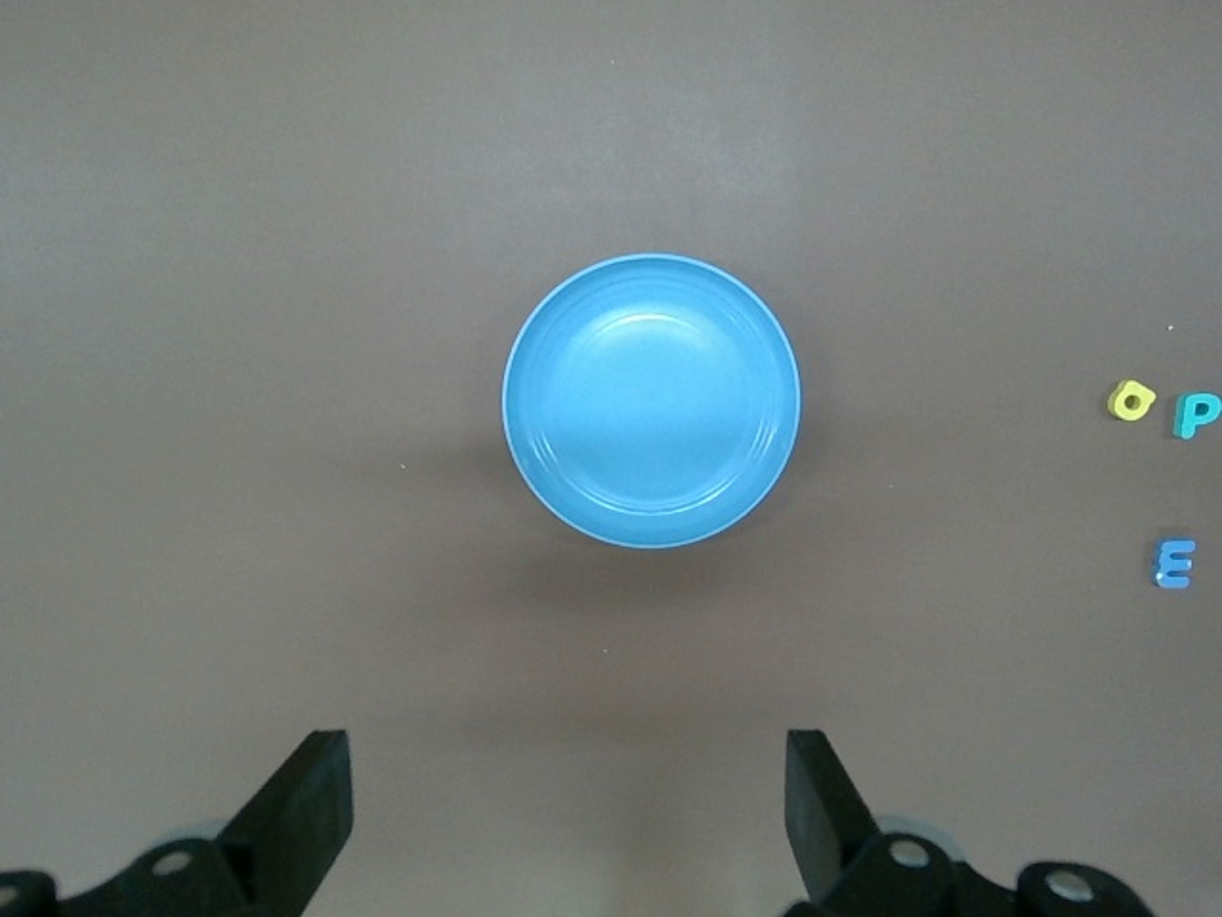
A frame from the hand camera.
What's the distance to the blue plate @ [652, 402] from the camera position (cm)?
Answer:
The depth is 50.6 centimeters.
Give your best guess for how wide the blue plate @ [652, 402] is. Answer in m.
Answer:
Maybe 0.196 meters.
